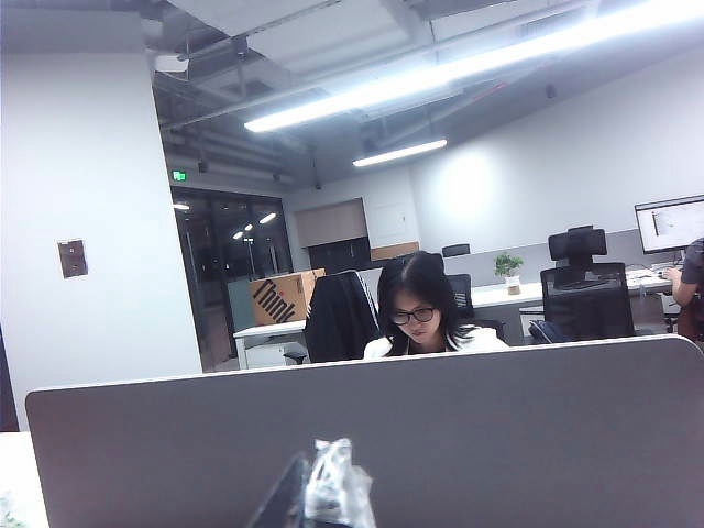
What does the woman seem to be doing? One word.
Working
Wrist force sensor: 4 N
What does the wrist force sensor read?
4 N
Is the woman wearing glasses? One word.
Yes
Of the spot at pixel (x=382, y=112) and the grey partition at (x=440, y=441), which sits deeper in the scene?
The spot at pixel (x=382, y=112).
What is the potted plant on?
The potted plant is on a white desk.
